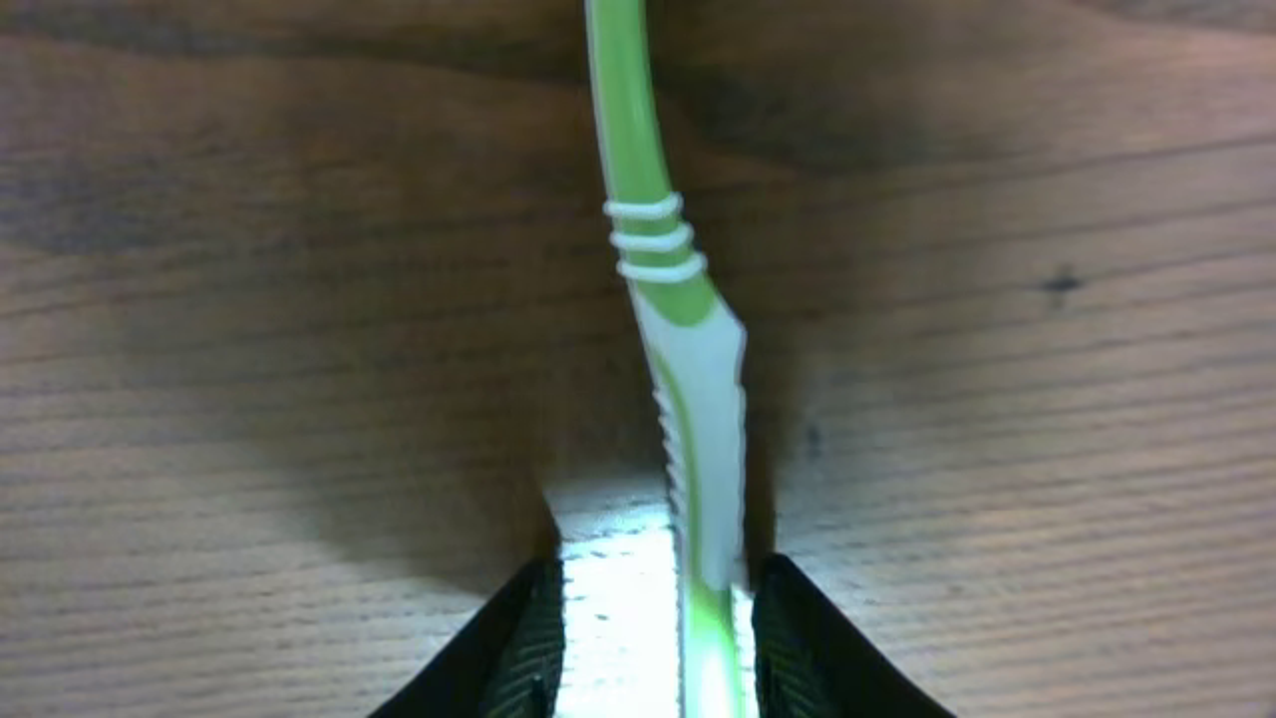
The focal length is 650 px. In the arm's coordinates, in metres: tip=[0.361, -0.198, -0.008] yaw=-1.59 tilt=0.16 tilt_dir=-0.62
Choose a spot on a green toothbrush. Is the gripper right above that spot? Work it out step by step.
Green toothbrush: at (688, 326)
Spot straight below the gripper: (635, 582)
Error right in the picture ≈ 0.006 m
Error up in the picture ≈ 0.041 m
Picture right, in the arm's axes = (cos(yaw), sin(yaw)) = (cos(-1.59), sin(-1.59)) = (-0.019, -1.000)
Picture up, in the arm's axes = (-sin(yaw), cos(yaw)) = (1.000, -0.019)
Move = error right × picture right + error up × picture up = 0.006 × (-0.019, -1.000) + 0.041 × (1.000, -0.019) = (0.041, -0.007) m
Target = tip + move = (0.361, -0.198) + (0.041, -0.007) = (0.402, -0.205) m
Length of the move = √(0.041² + (-0.007)²) = 0.042 m
Lined up (within 0.02 m)? 0.042 ≥ 0.02, so no
